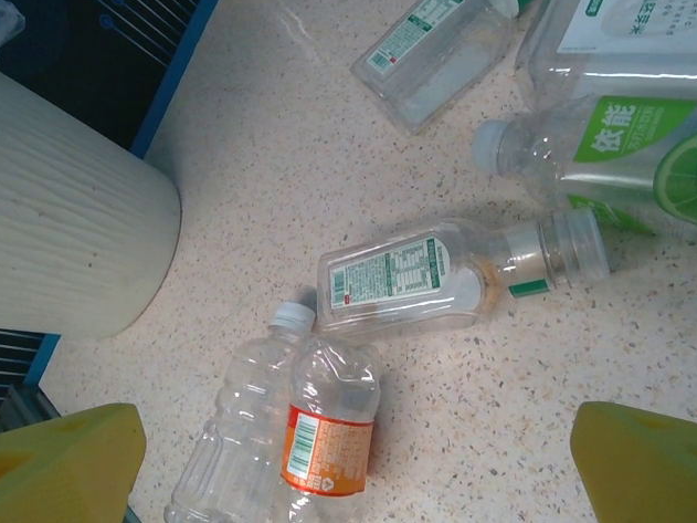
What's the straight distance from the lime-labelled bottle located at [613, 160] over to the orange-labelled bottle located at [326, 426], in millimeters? Roughly 200 millimeters.
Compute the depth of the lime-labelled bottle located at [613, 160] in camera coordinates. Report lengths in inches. Roughly 8.0 inches.
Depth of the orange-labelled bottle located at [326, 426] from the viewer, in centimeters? Roughly 24.1 centimeters.
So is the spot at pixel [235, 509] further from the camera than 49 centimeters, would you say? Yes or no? No.
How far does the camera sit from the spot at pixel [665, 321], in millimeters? Roughly 218 millimeters.
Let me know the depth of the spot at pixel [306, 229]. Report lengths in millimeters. Roughly 379 millimeters.
